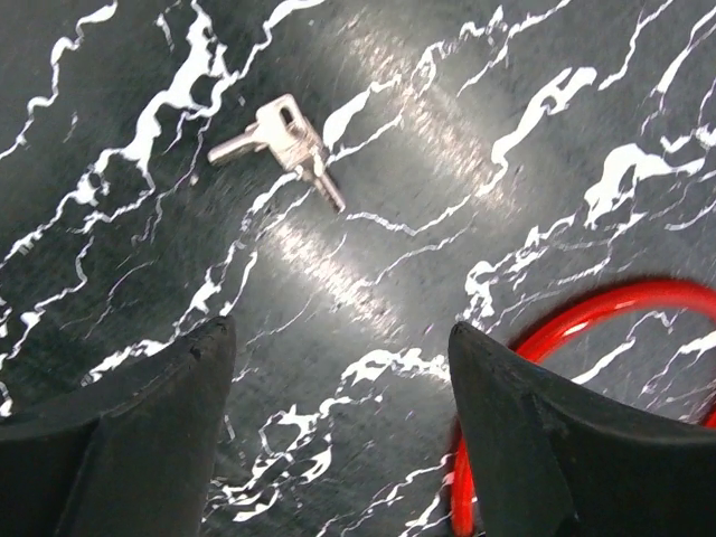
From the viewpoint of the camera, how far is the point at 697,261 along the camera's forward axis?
0.820 feet

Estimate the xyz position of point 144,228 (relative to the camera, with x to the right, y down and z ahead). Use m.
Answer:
(-0.091, -0.017, 0.204)

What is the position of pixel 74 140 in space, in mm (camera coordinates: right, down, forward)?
(-111, -50, 185)

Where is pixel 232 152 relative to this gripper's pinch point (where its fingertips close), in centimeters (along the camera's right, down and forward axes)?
(-4.5, -6.6, 4.4)

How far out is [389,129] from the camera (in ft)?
0.655

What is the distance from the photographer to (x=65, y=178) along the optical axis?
7.51 inches

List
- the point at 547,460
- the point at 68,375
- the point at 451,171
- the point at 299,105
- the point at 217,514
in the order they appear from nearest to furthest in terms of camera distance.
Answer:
the point at 547,460, the point at 299,105, the point at 451,171, the point at 68,375, the point at 217,514

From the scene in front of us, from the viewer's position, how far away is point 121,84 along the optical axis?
0.179 m

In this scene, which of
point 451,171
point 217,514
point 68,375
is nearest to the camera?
point 451,171

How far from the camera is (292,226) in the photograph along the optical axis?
0.213 meters

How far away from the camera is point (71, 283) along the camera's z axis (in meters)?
0.211

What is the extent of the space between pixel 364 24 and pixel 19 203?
155mm

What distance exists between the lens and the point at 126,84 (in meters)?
0.179

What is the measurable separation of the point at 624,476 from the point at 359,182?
0.167m

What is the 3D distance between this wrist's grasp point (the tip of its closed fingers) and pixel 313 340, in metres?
0.095

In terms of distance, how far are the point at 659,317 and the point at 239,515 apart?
267mm

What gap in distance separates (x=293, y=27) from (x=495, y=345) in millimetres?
136

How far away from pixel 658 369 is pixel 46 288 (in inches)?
12.75

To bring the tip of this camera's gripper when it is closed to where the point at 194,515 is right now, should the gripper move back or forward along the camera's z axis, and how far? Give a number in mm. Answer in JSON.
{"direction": "back", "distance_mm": 40}

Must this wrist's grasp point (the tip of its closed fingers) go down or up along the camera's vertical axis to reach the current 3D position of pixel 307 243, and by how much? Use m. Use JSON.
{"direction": "up", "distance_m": 0.030}

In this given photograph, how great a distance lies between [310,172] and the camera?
201 millimetres

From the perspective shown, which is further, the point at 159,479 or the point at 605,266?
the point at 605,266

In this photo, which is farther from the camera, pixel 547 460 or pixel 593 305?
pixel 593 305

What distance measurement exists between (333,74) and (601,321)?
0.187m

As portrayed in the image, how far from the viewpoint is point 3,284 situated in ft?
0.679

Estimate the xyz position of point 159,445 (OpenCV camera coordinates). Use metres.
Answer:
(-0.037, 0.033, 0.088)
